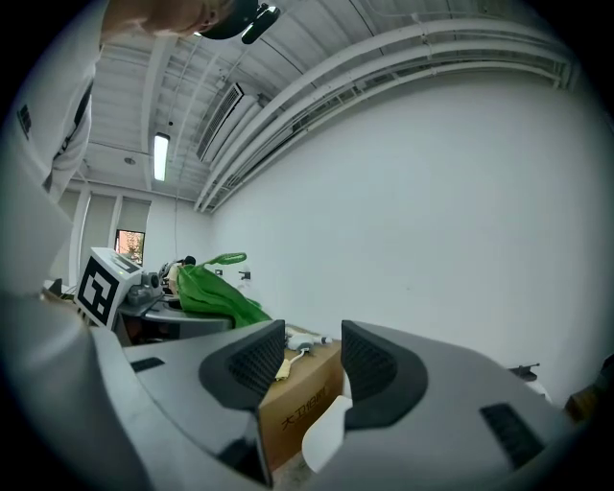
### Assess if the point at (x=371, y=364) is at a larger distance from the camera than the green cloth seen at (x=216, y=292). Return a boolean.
false

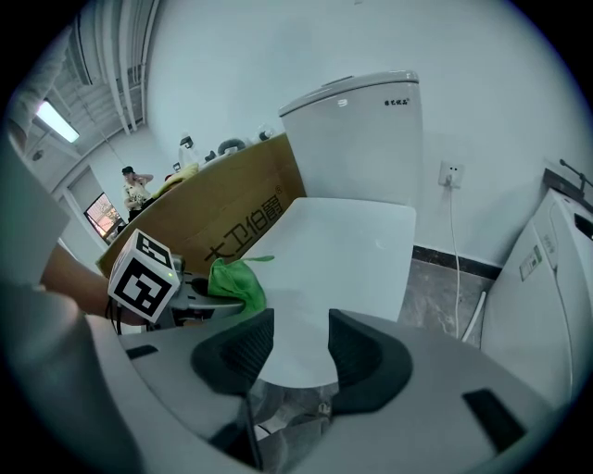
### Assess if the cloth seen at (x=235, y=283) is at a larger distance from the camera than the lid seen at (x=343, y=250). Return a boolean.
false

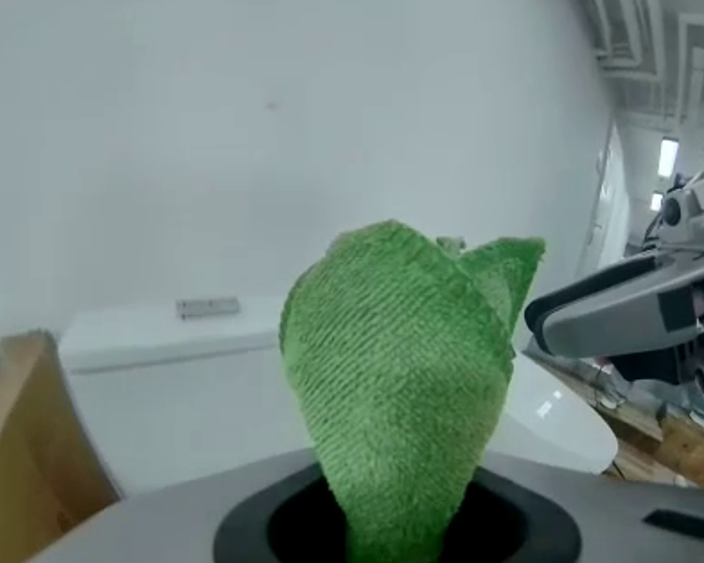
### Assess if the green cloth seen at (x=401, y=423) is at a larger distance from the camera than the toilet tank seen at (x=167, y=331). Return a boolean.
false

